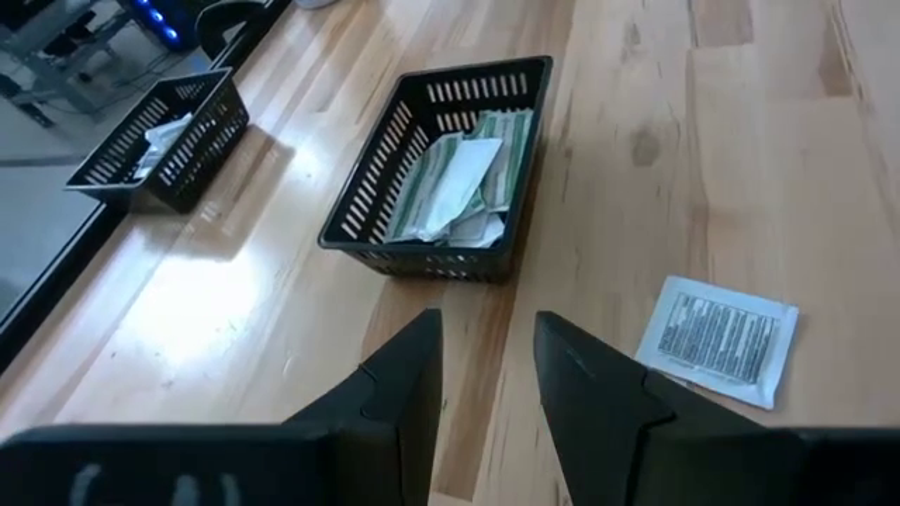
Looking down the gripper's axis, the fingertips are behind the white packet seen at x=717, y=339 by 0.084 m.
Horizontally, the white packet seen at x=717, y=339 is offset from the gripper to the right.
